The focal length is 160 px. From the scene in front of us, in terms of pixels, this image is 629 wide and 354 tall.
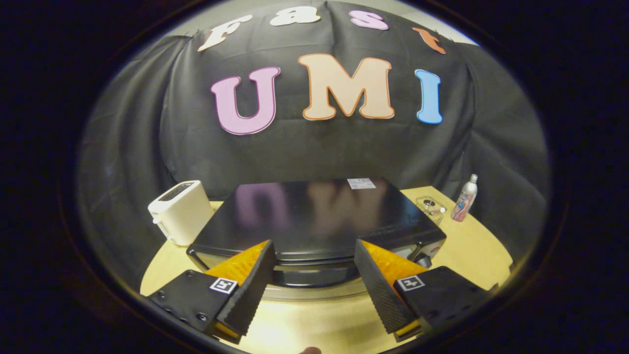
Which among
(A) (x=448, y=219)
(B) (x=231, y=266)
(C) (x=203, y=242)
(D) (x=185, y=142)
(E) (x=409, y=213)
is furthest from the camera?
(D) (x=185, y=142)

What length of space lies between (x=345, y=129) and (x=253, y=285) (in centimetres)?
58.7

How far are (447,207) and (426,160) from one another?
276 mm

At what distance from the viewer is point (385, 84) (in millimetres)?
470

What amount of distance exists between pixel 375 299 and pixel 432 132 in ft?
2.57

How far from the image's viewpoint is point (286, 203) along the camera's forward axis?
0.25 m

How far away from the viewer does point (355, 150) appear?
1.971ft

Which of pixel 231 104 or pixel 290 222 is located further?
pixel 231 104

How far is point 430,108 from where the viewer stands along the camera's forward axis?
51.6 cm

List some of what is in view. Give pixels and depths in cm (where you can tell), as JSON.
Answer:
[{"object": "pale wooden table", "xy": [471, 250]}, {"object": "small clear container", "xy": [431, 206]}, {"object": "upright spray bottle", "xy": [465, 198]}, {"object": "white slot toaster", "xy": [181, 212]}, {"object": "black toaster oven", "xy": [315, 216], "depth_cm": 21.5}]

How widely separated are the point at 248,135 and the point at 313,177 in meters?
0.33

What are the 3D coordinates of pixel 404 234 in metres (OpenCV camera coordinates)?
(0.104, 0.071, 0.166)

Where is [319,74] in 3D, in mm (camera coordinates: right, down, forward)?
(5, -447, 450)

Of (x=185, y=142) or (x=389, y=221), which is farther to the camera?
(x=185, y=142)

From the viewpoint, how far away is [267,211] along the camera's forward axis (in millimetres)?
229

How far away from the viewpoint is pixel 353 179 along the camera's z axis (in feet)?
1.08

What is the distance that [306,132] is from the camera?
1.836ft

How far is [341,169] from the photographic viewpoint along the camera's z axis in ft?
2.09
